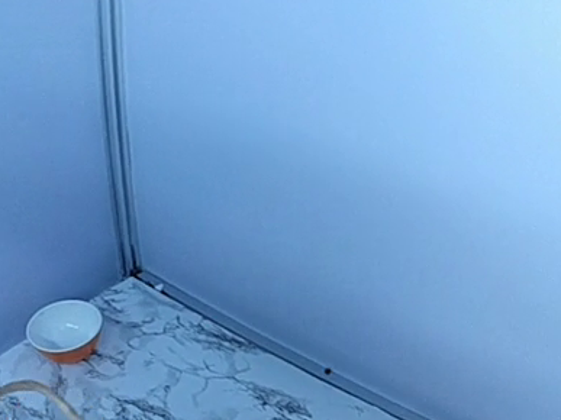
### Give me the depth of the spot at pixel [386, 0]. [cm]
48.6 centimeters

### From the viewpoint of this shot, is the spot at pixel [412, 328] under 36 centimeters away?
No

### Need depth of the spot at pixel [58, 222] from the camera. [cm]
78.4 centimeters

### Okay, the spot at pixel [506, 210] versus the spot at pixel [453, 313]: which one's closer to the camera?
The spot at pixel [506, 210]

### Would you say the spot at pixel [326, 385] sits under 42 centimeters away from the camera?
No

